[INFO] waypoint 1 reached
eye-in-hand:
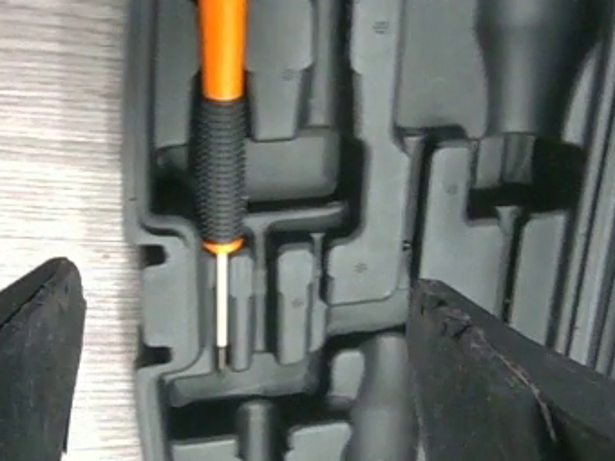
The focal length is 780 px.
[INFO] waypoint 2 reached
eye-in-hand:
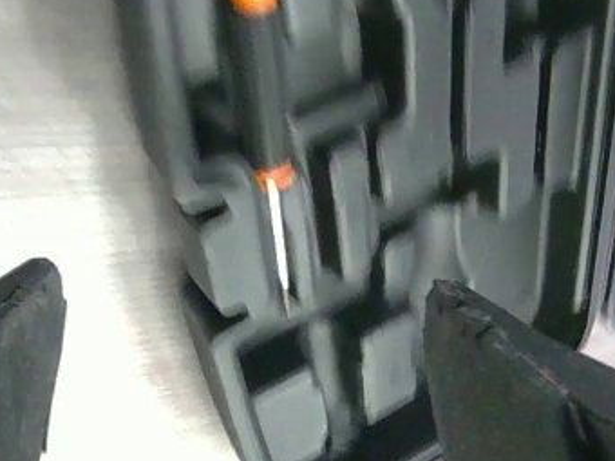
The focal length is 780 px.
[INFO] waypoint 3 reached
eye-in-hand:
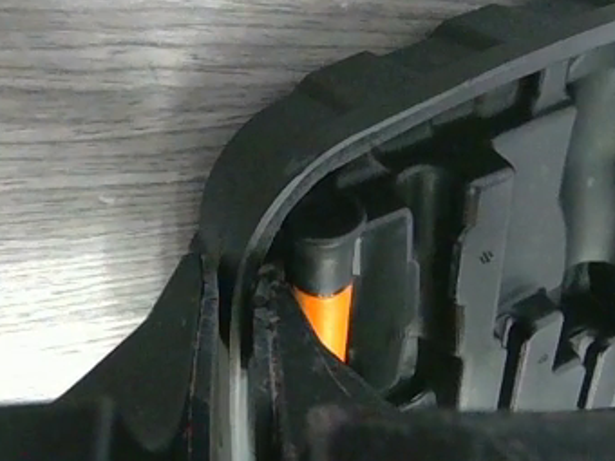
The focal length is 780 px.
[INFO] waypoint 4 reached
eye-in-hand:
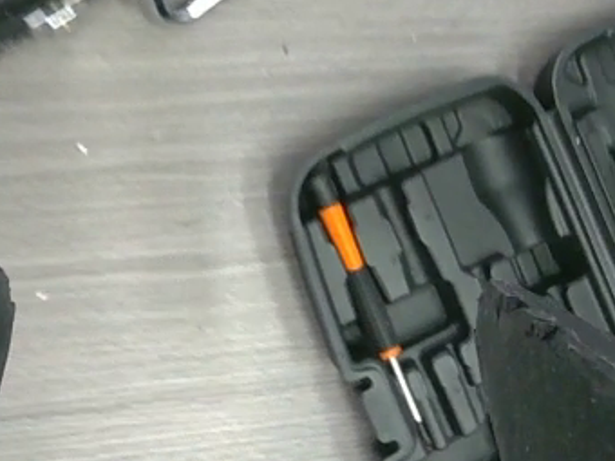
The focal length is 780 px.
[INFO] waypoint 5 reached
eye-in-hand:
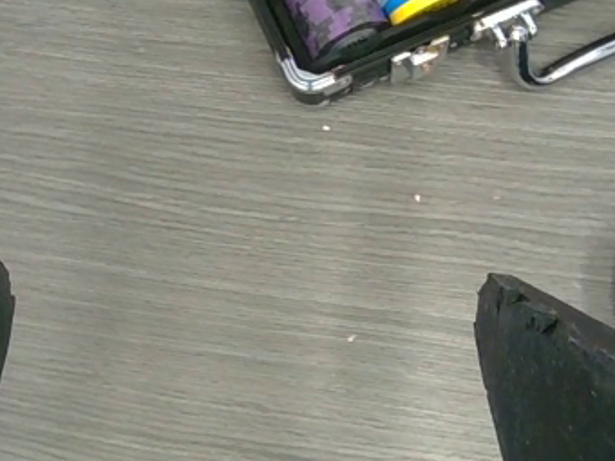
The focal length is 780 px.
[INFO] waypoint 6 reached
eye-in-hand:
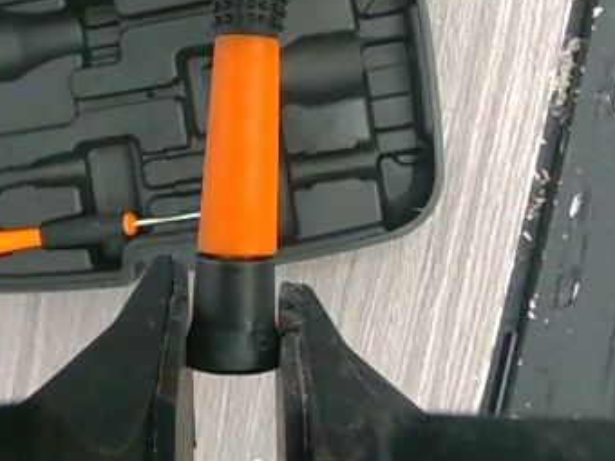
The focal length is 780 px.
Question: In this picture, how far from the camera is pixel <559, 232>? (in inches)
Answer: 14.7

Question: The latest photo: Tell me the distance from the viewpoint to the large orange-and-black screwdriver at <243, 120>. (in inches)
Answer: 4.3

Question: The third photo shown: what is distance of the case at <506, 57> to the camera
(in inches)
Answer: 6.0

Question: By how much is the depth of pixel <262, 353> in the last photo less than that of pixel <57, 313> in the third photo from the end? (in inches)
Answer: 10.1

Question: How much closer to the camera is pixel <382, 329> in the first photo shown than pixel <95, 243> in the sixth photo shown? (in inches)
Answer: 4.4

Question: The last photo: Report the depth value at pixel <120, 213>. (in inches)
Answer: 14.4

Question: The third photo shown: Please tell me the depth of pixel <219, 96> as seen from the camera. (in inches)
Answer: 5.9

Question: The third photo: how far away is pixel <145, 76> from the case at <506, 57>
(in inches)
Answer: 2.7

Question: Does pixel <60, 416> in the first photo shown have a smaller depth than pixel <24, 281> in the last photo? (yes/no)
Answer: yes

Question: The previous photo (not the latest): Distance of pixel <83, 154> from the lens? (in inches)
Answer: 15.1

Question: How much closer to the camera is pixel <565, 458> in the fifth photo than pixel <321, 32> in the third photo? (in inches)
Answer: 1.7

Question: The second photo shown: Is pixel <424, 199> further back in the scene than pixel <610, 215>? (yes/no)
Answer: no

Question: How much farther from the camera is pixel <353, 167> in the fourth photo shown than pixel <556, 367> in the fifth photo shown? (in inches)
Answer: 10.8

